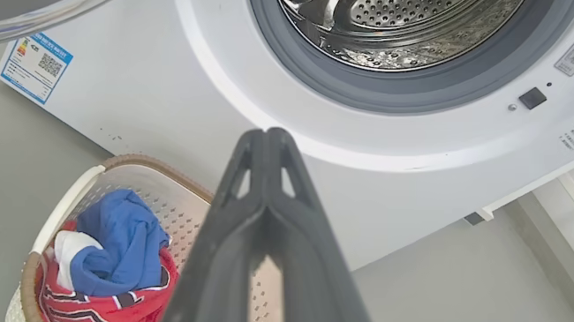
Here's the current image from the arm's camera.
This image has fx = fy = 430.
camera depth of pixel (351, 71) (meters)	0.52
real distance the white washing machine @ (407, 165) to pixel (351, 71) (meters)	0.14
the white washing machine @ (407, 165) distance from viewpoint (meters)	0.57
